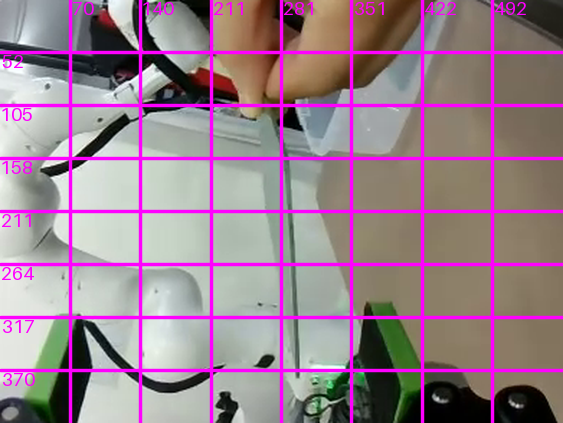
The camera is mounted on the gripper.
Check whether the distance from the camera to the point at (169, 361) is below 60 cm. nope
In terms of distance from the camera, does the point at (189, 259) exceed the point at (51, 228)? yep
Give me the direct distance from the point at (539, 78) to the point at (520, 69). around 3.0 cm
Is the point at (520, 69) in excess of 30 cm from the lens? yep
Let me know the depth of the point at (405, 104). around 62.2 cm
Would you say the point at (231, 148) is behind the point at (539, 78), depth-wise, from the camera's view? yep
